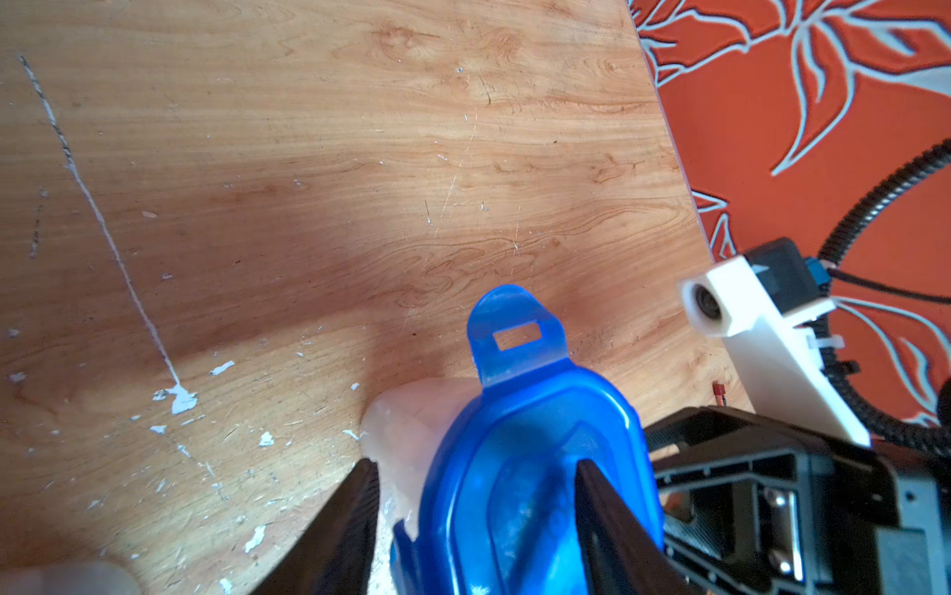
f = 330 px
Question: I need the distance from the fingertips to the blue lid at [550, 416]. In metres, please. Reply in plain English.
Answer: It measures 0.026m.

